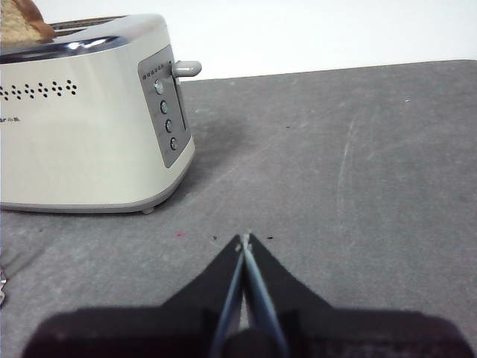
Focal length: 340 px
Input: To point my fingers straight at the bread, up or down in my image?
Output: It has to go up to point at the bread.
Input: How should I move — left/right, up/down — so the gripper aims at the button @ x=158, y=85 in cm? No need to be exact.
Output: Correction is 9 cm left and 4 cm up.
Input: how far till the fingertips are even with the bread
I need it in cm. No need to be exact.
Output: Looks like 22 cm.
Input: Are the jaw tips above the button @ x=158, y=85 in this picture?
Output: No.
